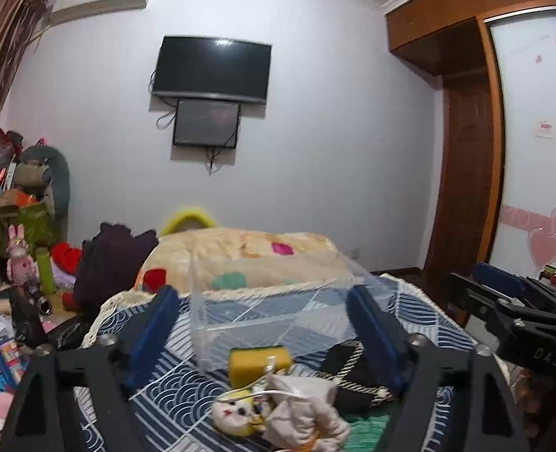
(1) Which is closer: the point at <307, 376>, the point at <426, 122>?
Solution: The point at <307, 376>
(2) Does the point at <478, 204> appear deeper in the image than the point at <425, 290>? Reply YES or NO.
Solution: NO
(3) Could you check which is nearer to the camera, the point at <193, 321> or the point at <318, 68>?
Solution: The point at <193, 321>
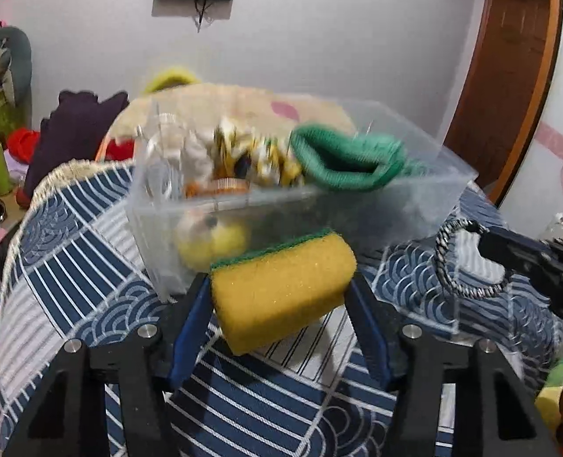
(4) Which is closer: the point at <257, 33>, the point at <212, 12>?
Solution: The point at <212, 12>
(5) Does the point at <472, 109> appear deeper in the image than the point at <203, 72>? Reply YES or NO.
Solution: YES
(6) Could you check which is nearer to the camera, the point at <245, 83> or the point at <360, 181>?
Solution: The point at <360, 181>
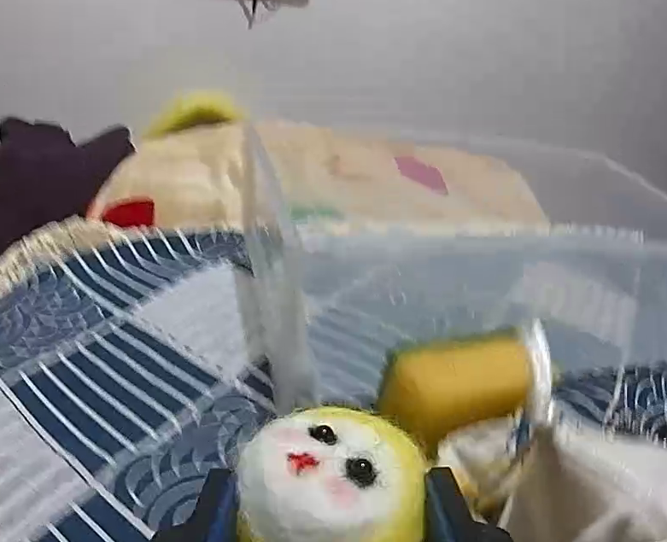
(7) Which is closer: the point at <148, 283>, the point at <63, 381>?
Solution: The point at <63, 381>
(8) Does the point at <350, 8> appear deeper in the image than the point at <586, 250>? Reply YES or NO.
Solution: YES
(9) Could you check which is nearer to the camera, the point at <525, 107> or the point at <87, 84>?
Solution: The point at <87, 84>
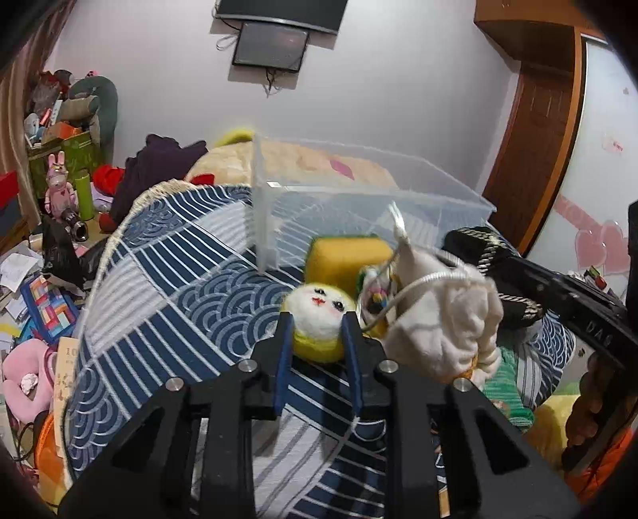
(10) Which is closer: the point at <231, 339>, the point at <122, 181>?
Solution: The point at <231, 339>
(11) Does the point at <464, 389> appear deeper in the image than the point at <320, 91>? Reply YES or NO.
Solution: NO
(12) Could you check which is nearer to the camera, the point at <282, 196> or the point at <334, 71>?
Solution: The point at <282, 196>
